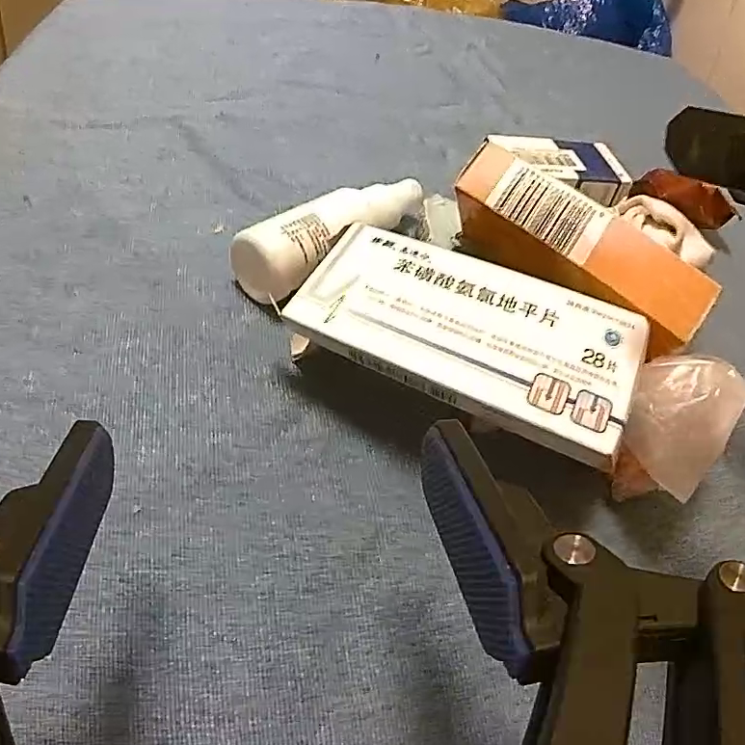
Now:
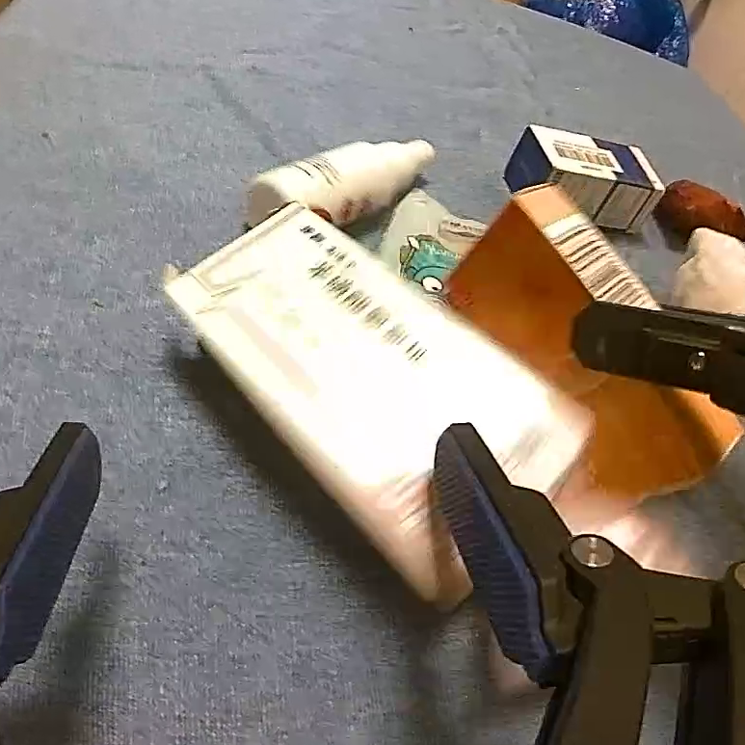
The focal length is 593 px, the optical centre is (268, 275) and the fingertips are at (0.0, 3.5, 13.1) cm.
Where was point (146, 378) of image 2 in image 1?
[121, 413]
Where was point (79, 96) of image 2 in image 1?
[57, 159]
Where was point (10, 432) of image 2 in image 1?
[1, 471]
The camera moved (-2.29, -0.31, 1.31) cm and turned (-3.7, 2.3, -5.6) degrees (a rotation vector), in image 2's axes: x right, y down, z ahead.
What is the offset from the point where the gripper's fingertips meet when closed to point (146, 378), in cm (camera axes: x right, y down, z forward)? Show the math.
In image 1: (121, 413)
Lens distortion: small
With the camera's turn undone = (121, 413) rotated by (3.7, -2.3, 5.6) degrees = (86, 358)
Disparity in x = 86 - 146 = -60 px
Pixels from centre = 86 - 268 = -182 px
Depth = (focal length * move right - pixels from centre * move ahead) / disparity = (593 * (-2.29) - (-182) * 1.31) / (-60) = (-1357.97 - (-238.42)) / (-60) = -1119.55 / (-60) = 18.7 cm
Right of the camera: about -4.0 cm
Down from the camera: about 3.3 cm
From the fingertips = (right, down, depth) - fingertips = (-4.0, 3.3, 18.7) - (0.0, 3.5, 13.1) = (-4.0, -0.2, 5.6) cm
Between the fingers? no
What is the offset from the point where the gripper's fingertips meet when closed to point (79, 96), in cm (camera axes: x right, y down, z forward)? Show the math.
In image 1: (57, 159)
Lens distortion: noticeable, but triangulation still works here
With the camera's turn undone = (57, 159) rotated by (3.7, -2.3, 5.6) degrees = (41, 95)
Disparity in x = 41 - 79 = -38 px
Pixels from centre = 41 - 268 = -227 px
Depth = (focal length * move right - pixels from centre * move ahead) / disparity = (593 * (-2.29) - (-227) * 1.31) / (-38) = (-1357.97 - (-297.37)) / (-38) = -1060.6 / (-38) = 27.9 cm
Right of the camera: about -9.6 cm
Down from the camera: about -9.0 cm
From the fingertips = (right, down, depth) - fingertips = (-9.6, -9.0, 27.9) - (0.0, 3.5, 13.1) = (-9.6, -12.5, 14.8) cm
Between the fingers? no
